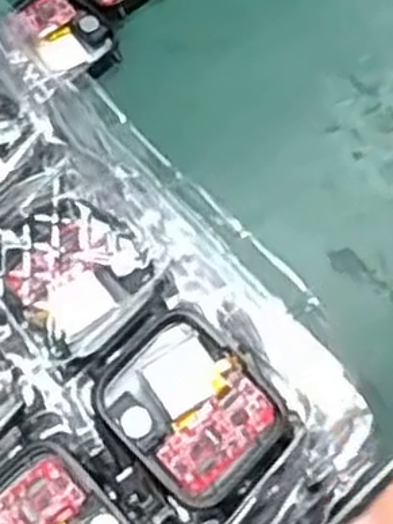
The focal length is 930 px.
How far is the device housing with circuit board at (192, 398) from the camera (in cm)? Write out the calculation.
Endpoints: (130, 350), (250, 476)
True size ≈ 4.5 cm
Apparent size = √((250 − 130)² + (476 − 350)²) = 174 px
Depth = focal length × true size ÷ apparent size = 930 × 4.5 ÷ 174 = 24.1 cm
